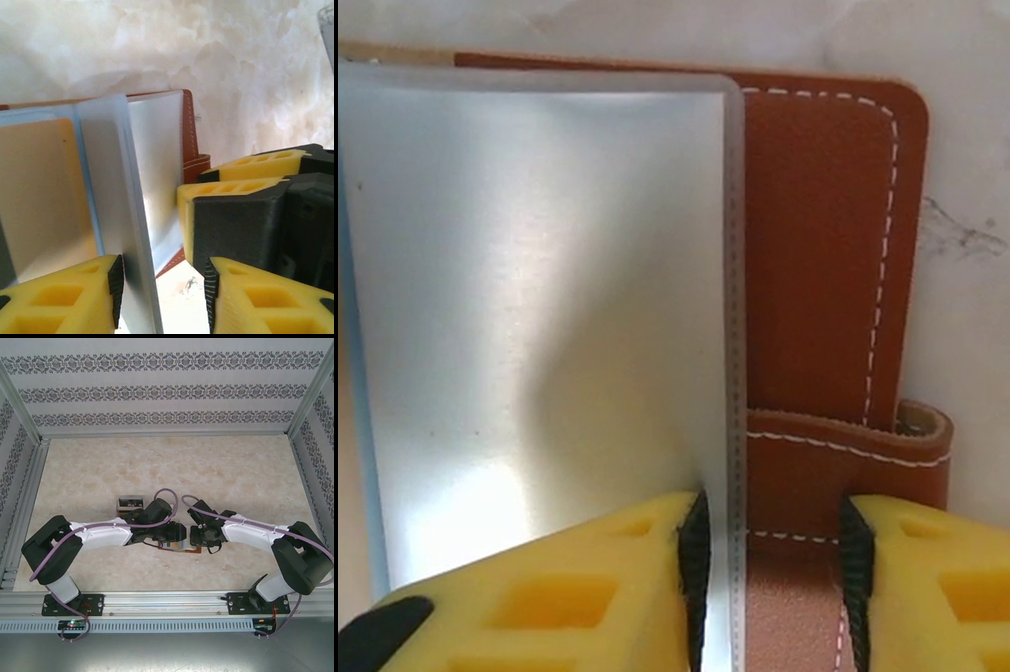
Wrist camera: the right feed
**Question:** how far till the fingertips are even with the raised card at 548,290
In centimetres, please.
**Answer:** 0.7

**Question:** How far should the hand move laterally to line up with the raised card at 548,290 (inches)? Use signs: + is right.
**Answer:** -1.1

